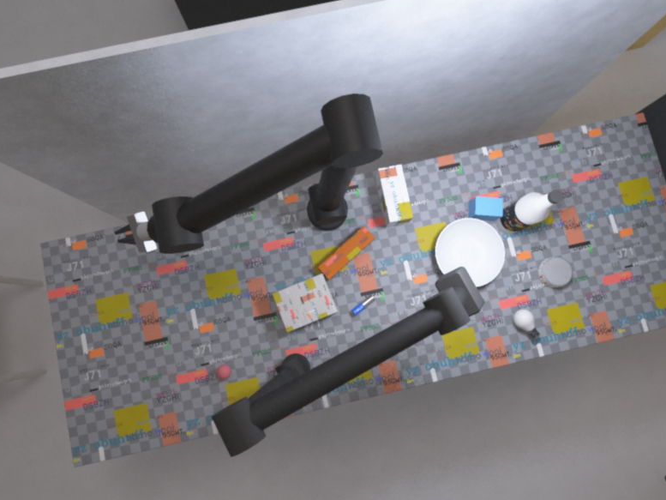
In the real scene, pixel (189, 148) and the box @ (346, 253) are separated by 0.6 m, point to point.
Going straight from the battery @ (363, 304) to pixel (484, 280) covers 0.3 m.
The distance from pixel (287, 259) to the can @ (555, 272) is 0.8 m.
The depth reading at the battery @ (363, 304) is 1.4 m.
